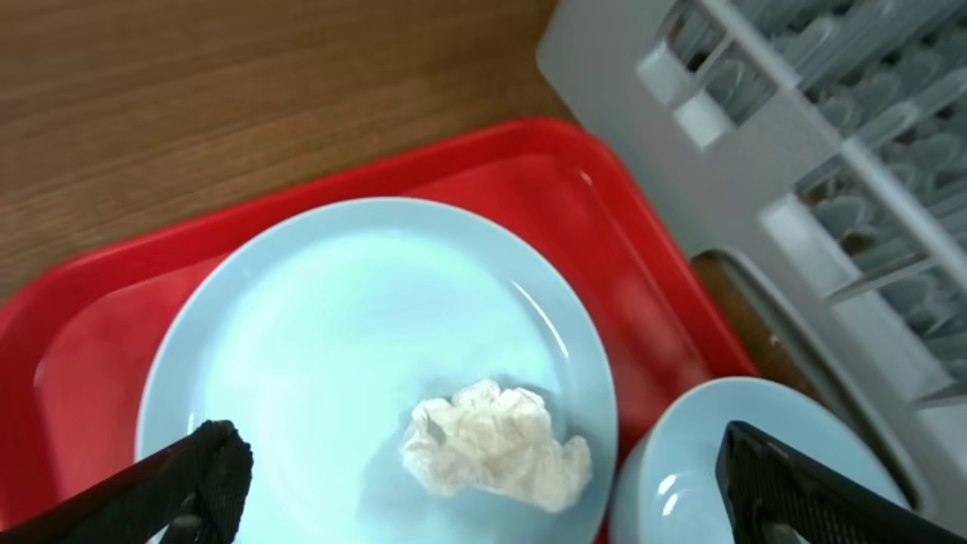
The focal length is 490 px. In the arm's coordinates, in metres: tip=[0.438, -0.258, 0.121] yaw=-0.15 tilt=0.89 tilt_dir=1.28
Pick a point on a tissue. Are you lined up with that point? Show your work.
Tissue: pixel (481, 445)
Going straight down, the gripper lands at: (432, 471)
Offset right in the picture ≈ 0.020 m
Offset up in the picture ≈ 0.011 m
Picture right, in the arm's axes = (cos(yaw), sin(yaw)) = (cos(-0.15), sin(-0.15)) = (0.989, -0.149)
Picture up, in the arm's axes = (-sin(yaw), cos(yaw)) = (0.149, 0.989)
Move = offset right × picture right + offset up × picture up = 0.020 × (0.989, -0.149) + 0.011 × (0.149, 0.989) = (0.021, 0.008) m
Goal = tip + move = (0.438, -0.258) + (0.021, 0.008) = (0.459, -0.250) m
Length of the move = √(0.021² + 0.008²) = 0.022 m
Lined up (within 0.02 m)? 0.022 ≥ 0.02, so no
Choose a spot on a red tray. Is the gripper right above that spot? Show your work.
Red tray: pixel (529, 173)
Going straight down, the gripper lands at: (432, 471)
Offset right in the picture ≈ 0.045 m
Offset up in the picture ≈ 0.155 m
Picture right, in the arm's axes = (cos(yaw), sin(yaw)) = (cos(-0.15), sin(-0.15)) = (0.989, -0.149)
Picture up, in the arm's axes = (-sin(yaw), cos(yaw)) = (0.149, 0.989)
Move = offset right × picture right + offset up × picture up = 0.045 × (0.989, -0.149) + 0.155 × (0.149, 0.989) = (0.068, 0.147) m
Goal = tip + move = (0.438, -0.258) + (0.068, 0.147) = (0.506, -0.111) m
Length of the move = √(0.068² + 0.147²) = 0.162 m
Lined up (within 0.02 m)? 0.162 ≥ 0.02, so no
